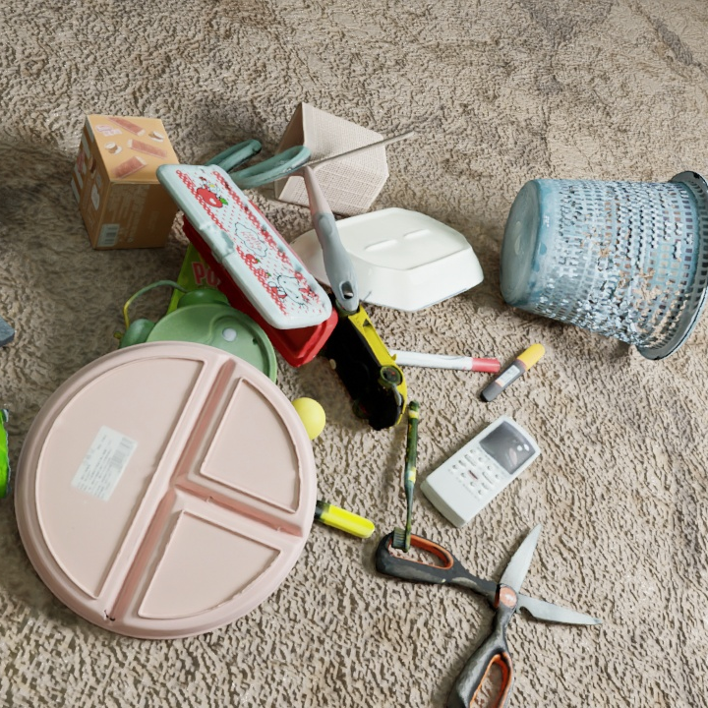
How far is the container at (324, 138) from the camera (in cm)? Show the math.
Edges: (278, 144), (383, 187)
Physical size across the view: about 13.3 cm
Size in pixels = sqrt((383 - 278)^2 + (187 - 144)^2) = 113 px
Focal length: about 900 px
Depth = focal length * physical size / size in pixels = 900 * 13.3 / 113 = 105.9 cm
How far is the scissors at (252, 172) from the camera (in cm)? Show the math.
Edges: (203, 164), (310, 153)
Physical size across the view: about 11.7 cm
Size in pixels = sqrt((310 - 203)^2 + (164 - 153)^2) = 108 px
Depth = focal length * physical size / size in pixels = 900 * 11.7 / 108 = 97.5 cm
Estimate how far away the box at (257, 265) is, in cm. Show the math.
Edges: (170, 164), (318, 352)
Physical size across the view: about 22.1 cm
Size in pixels = sqrt((318 - 170)^2 + (352 - 164)^2) = 239 px
Depth = focal length * physical size / size in pixels = 900 * 22.1 / 239 = 83.2 cm
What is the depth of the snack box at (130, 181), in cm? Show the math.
Edges: (124, 116), (124, 248)
Physical size across the view: about 13.1 cm
Size in pixels = 248 - 116 = 132 px
Depth = focal length * physical size / size in pixels = 900 * 13.1 / 132 = 89.3 cm
